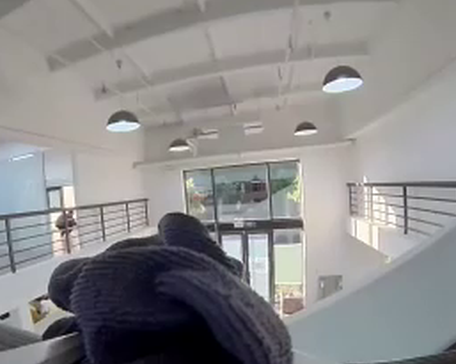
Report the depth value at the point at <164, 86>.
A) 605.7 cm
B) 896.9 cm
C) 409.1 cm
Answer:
C) 409.1 cm
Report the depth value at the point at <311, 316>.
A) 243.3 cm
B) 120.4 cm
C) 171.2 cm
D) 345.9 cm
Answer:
B) 120.4 cm
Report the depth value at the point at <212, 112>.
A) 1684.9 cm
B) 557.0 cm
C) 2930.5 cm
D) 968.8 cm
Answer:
B) 557.0 cm
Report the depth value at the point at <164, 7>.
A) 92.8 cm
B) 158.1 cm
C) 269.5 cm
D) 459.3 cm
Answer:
C) 269.5 cm
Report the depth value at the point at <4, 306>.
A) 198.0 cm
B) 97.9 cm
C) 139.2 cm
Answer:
A) 198.0 cm
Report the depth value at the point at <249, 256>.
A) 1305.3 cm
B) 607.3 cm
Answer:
B) 607.3 cm
